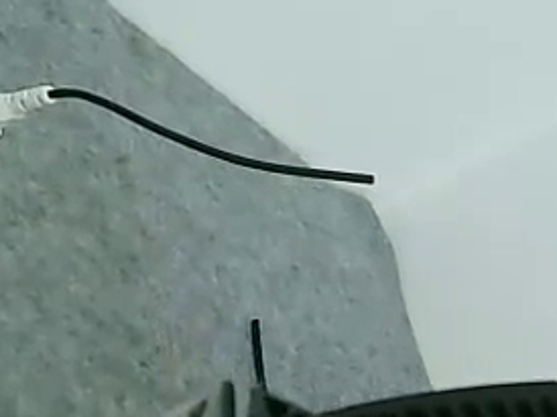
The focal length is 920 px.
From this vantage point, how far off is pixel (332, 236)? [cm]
52.8 cm
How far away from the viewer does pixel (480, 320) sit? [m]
0.609 m
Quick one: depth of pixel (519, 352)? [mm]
595 mm
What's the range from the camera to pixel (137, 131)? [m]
0.376 m
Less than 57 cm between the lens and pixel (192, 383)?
yes
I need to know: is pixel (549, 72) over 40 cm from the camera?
yes
